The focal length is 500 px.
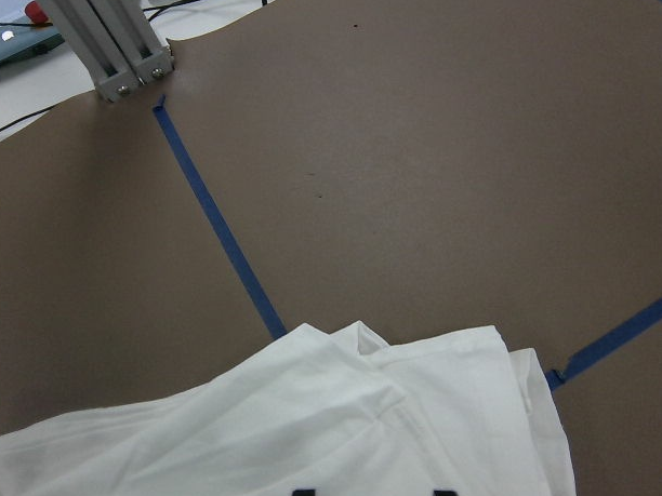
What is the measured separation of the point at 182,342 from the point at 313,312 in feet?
0.292

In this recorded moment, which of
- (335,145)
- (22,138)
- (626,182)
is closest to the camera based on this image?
(626,182)

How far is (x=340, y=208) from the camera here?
358 millimetres

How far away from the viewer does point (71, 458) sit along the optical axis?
305 mm

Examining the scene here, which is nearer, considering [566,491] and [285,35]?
[566,491]

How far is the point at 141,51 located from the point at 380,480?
0.371 metres

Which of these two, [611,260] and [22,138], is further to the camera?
[22,138]

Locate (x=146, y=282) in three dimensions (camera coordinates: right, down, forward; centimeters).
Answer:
(-13.1, 2.5, 35.4)

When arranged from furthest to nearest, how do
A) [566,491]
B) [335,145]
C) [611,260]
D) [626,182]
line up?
1. [335,145]
2. [626,182]
3. [611,260]
4. [566,491]

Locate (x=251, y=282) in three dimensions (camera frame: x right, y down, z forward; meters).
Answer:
(-0.054, 0.024, 0.342)

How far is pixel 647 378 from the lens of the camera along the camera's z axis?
277mm

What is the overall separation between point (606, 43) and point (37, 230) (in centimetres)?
46.8

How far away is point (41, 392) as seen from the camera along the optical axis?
0.329 m

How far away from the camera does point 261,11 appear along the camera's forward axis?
0.466 meters

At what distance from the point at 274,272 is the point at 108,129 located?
0.210m

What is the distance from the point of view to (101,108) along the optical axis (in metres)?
0.439

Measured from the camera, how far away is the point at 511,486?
0.258 meters

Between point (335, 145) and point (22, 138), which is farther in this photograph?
point (22, 138)

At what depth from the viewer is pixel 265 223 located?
1.185ft

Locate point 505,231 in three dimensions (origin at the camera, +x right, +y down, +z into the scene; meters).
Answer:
(0.115, -0.011, 0.330)

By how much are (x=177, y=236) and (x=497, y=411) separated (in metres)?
0.245

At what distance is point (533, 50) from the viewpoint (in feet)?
1.304

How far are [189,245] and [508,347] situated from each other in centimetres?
22.6
